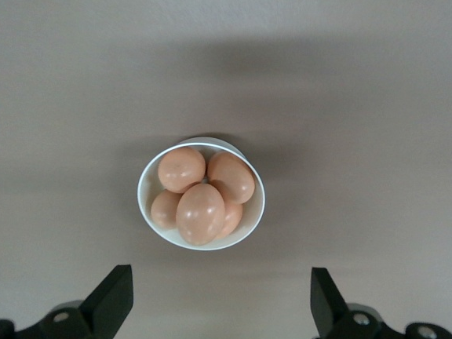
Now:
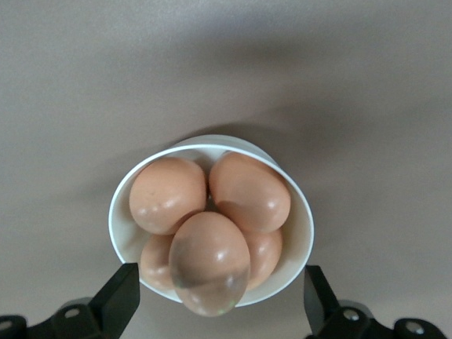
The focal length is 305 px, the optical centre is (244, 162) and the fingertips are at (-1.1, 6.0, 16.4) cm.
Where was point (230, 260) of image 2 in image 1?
[214, 215]
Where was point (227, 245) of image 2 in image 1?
[215, 205]
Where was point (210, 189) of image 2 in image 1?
[207, 171]
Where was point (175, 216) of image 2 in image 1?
[185, 183]
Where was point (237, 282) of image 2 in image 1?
[213, 230]
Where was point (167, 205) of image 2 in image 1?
[182, 175]
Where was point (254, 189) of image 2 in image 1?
[235, 176]
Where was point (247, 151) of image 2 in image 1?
[235, 152]
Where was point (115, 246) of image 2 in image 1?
[139, 194]
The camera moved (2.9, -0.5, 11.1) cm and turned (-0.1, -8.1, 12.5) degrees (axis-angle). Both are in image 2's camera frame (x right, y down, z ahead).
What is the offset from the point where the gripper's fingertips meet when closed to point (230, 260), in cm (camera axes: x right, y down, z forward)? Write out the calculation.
Same point in image 1: (214, 215)
Lens distortion: small
Corrected for the turn = (214, 215) rotated by (0.1, 8.1, -12.5) degrees = (269, 215)
Parallax in y = 215 - 260 = -45 px
Pixels from centre = 215 - 162 = 53 px
Depth = (focal length · move down - pixels from centre · move ahead) / parallax = (305 · (-0.5) - 53 · 11.1) / (-45) = (-152.5 - 588.3) / (-45) = -740.8 / (-45) = 16.5 cm
Right of the camera = (x - centre x) · depth / focal length = (230 - 244) · 16.5 / 305 = -0.8 cm
Down from the camera = (y - centre y) · depth / focal length = (260 - 162) · 16.5 / 305 = 5.3 cm
From the fingertips = (right, down, depth) - fingertips = (-0.8, 5.3, 16.5) - (-1.1, 6.0, 16.4) = (0.3, -0.7, 0.1) cm
Between the fingers? yes
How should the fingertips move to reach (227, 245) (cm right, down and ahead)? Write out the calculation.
Same point in image 1: (215, 205)
Lens distortion: small
Corrected for the turn = (215, 205) rotated by (0.1, 8.1, -12.5) degrees = (268, 205)
Parallax in x = 268 - 227 = 41 px
Pixels from centre = 268 - 244 = 24 px
Depth = (focal length · move right - pixels from centre · move ahead) / parallax = (305 · 2.9 - 24 · 11.1) / 41 = (884.5 - 266.4) / 41 = 618.1 / 41 = 15.1 cm
Right of the camera = (x - centre x) · depth / focal length = (227 - 244) · 15.1 / 305 = -0.8 cm
Down from the camera = (y - centre y) · depth / focal length = (245 - 162) · 15.1 / 305 = 4.1 cm
From the fingertips = (right, down, depth) - fingertips = (-0.8, 4.1, 15.1) - (-1.1, 6.0, 16.4) = (0.3, -1.9, -1.3) cm
Between the fingers? no
